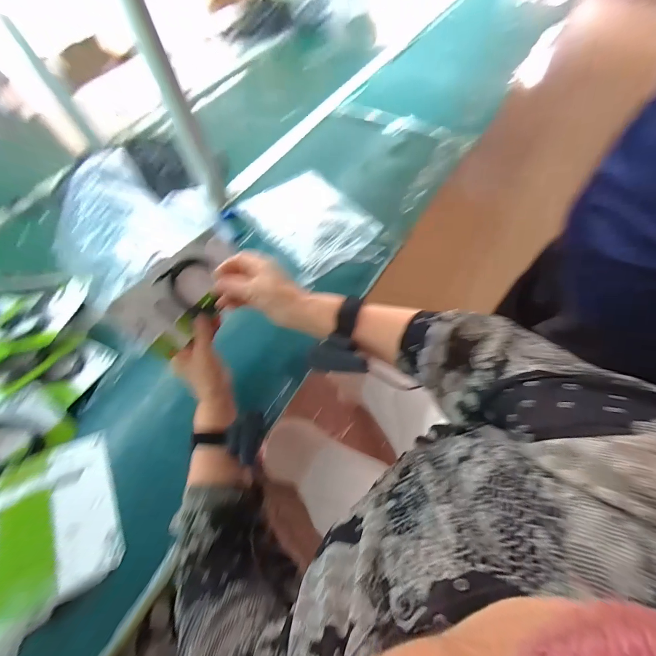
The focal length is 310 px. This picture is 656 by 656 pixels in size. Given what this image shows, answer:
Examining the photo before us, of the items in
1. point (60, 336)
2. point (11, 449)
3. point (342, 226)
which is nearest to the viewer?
point (11, 449)

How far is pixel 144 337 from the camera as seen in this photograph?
481 millimetres

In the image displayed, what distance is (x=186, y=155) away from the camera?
2.115 ft

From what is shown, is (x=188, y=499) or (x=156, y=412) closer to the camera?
(x=188, y=499)

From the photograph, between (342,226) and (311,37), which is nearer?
(342,226)

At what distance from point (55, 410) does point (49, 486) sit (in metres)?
0.106

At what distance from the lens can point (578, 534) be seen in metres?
0.153

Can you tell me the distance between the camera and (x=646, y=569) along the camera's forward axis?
0.127 m

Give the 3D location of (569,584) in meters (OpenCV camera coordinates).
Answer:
(0.110, 0.116, 0.140)

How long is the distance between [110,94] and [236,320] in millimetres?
1074

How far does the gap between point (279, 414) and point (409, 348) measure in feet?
0.821

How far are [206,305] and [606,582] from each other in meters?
0.453

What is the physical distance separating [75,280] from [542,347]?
784 mm

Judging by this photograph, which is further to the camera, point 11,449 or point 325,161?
point 325,161

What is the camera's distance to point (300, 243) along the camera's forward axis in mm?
632

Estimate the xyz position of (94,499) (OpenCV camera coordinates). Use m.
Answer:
(-0.318, 0.234, 0.421)

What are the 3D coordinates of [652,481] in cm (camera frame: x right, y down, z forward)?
(14.4, 6.8, 13.7)

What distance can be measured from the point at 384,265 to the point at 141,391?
490mm

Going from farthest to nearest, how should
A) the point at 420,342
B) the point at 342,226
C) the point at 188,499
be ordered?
the point at 342,226 > the point at 188,499 > the point at 420,342

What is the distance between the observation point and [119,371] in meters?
0.533

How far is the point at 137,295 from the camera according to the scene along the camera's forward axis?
379 millimetres

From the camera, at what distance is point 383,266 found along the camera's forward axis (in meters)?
0.619

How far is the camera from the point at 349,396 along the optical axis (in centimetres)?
118.8
